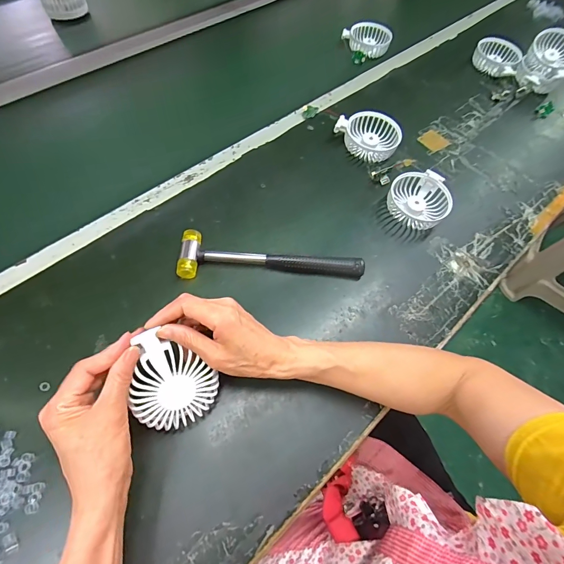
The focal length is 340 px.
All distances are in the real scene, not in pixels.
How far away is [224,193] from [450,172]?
1.225ft

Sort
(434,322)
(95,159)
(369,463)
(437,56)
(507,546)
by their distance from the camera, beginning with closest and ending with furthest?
(507,546) < (434,322) < (369,463) < (437,56) < (95,159)

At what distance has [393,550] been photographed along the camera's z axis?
288 mm

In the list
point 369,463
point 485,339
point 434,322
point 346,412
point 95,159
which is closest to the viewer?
point 346,412

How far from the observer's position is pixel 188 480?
1.108 feet

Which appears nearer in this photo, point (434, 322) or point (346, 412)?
point (346, 412)

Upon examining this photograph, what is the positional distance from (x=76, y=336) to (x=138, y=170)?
2.060 feet

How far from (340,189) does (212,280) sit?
24.6 centimetres

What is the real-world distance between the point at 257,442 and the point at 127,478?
128 mm

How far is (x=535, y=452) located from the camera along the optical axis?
0.768 ft

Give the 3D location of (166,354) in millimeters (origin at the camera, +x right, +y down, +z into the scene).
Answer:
(-107, 67, 317)

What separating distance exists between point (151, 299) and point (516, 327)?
1.218 m

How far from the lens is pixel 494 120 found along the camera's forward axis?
639 millimetres

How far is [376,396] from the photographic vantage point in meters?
0.365

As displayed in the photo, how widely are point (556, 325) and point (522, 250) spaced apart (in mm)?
889

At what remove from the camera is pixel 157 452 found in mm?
346

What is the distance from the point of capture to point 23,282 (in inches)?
16.23

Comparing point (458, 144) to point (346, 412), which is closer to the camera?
point (346, 412)

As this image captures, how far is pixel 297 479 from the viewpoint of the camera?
0.348m

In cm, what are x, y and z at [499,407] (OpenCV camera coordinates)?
(19.8, 11.4, 31.1)

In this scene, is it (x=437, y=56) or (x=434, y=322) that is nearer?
(x=434, y=322)

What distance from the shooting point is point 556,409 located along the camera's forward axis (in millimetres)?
286

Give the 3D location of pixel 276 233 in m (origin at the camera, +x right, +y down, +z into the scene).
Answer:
(-0.008, -0.070, 0.486)
